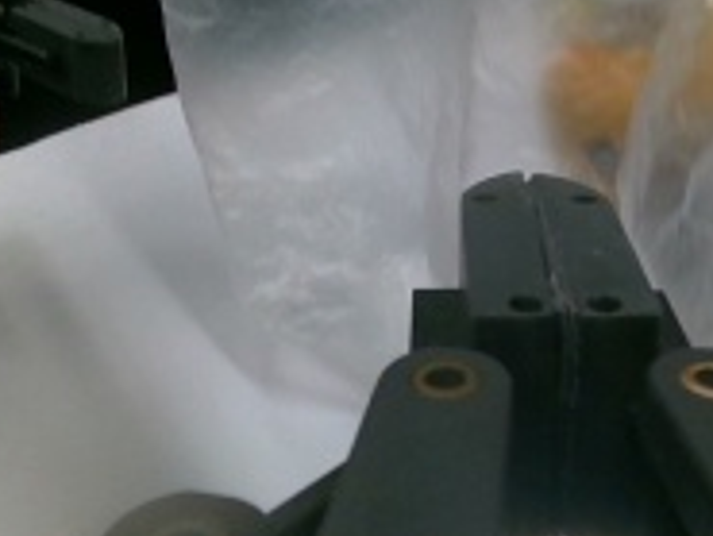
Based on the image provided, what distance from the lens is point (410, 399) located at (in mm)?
68

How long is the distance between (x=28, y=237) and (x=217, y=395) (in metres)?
0.19

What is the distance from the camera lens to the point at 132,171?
0.50m

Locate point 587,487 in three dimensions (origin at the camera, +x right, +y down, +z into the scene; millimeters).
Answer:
(22, 21, 79)

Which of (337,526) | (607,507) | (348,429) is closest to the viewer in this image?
(337,526)

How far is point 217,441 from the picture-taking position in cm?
31.8

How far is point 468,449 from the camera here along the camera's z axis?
62mm

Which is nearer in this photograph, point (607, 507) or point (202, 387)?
point (607, 507)

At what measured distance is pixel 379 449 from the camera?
2.48 inches

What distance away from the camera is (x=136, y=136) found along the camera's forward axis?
540mm

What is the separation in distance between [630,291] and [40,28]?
0.813 ft

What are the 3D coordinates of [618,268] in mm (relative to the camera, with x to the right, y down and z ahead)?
(28, 0, 86)

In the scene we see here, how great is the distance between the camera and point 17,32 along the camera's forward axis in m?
0.28

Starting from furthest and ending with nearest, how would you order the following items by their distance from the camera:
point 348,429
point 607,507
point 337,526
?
point 348,429, point 607,507, point 337,526

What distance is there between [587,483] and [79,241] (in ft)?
1.34

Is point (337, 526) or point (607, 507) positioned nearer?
point (337, 526)

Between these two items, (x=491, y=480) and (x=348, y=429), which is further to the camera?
(x=348, y=429)

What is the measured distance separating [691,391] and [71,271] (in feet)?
1.31

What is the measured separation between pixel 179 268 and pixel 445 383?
0.35 m

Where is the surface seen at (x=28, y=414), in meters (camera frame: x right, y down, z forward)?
(-0.128, 0.057, 0.354)

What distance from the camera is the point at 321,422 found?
0.31 m

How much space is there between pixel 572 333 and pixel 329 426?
0.24 metres

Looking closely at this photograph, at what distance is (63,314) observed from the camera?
0.40 m
